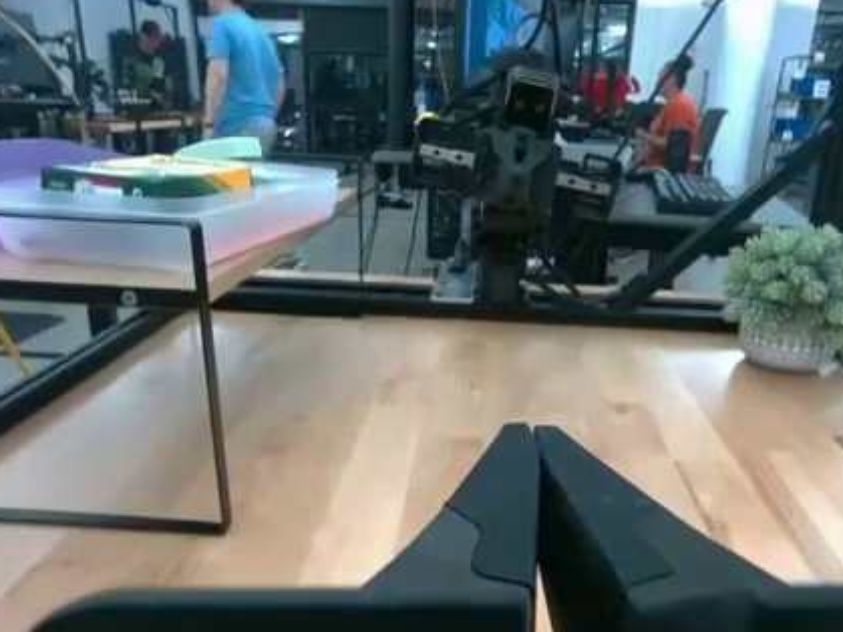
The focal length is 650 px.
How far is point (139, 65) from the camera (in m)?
4.090
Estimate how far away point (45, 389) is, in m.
0.496
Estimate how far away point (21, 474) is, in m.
0.403
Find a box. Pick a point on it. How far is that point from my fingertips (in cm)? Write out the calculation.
Where the fingertips would meet: pixel (536, 458), depth: about 11.0 cm
Box: pixel (155, 176), depth: about 36.5 cm
Forward = object depth - fingertip depth = 36.5 - 11.0 = 25.5 cm
Right of the fingertips: about -19.1 cm
Down from the fingertips: about -11.4 cm
Total distance = sqrt(forward^2 + right^2 + down^2) = sqrt(25.5^2 + (-19.1)^2 + (-11.4)^2) = 33.8 cm
